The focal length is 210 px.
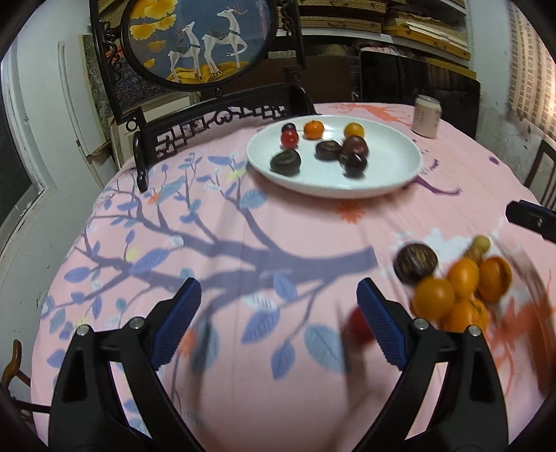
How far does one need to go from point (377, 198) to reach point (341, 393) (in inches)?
8.09

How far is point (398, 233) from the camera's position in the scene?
0.192 meters

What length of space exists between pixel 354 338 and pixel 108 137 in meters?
1.547

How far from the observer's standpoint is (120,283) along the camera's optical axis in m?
0.181

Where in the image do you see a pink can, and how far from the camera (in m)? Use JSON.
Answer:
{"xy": [426, 116], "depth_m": 0.334}

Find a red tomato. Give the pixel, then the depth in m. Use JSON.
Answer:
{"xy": [358, 325], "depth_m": 0.136}

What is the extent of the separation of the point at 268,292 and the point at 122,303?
0.152 m

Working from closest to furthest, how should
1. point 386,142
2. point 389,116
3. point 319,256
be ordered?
point 319,256
point 386,142
point 389,116

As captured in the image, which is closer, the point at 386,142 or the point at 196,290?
the point at 196,290

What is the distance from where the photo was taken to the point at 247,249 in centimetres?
19.7

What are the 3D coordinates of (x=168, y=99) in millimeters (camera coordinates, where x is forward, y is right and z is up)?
(922, -602, 664)

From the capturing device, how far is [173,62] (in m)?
0.266

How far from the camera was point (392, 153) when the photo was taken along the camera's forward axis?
0.295 metres

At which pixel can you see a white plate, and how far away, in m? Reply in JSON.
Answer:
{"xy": [389, 173], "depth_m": 0.258}

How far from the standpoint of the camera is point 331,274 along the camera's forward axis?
17.2 centimetres

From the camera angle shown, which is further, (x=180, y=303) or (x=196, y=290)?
(x=196, y=290)

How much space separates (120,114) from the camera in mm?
272

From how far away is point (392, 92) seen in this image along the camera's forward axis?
185.4 cm

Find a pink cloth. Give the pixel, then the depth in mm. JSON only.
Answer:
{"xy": [243, 243], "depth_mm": 203}

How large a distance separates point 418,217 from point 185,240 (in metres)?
0.261

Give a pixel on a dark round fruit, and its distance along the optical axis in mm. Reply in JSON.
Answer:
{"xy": [416, 263], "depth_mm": 146}

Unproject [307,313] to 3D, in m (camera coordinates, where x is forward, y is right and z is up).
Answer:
(0.150, 0.022, -0.070)
